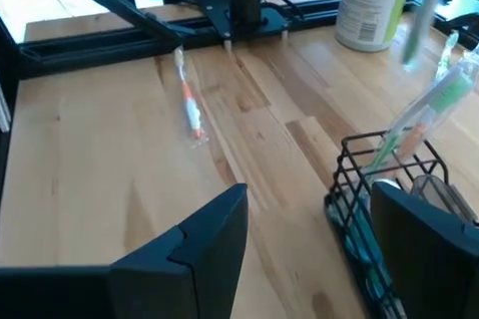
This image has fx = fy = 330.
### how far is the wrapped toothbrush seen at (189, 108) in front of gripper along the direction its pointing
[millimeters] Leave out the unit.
322

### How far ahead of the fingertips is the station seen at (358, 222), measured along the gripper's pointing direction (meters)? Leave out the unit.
0.13

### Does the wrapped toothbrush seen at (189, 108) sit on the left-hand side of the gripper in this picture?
yes

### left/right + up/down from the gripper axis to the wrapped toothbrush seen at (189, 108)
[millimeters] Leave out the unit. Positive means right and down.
-137, 60

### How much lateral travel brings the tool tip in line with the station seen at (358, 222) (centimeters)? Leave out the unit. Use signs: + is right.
5

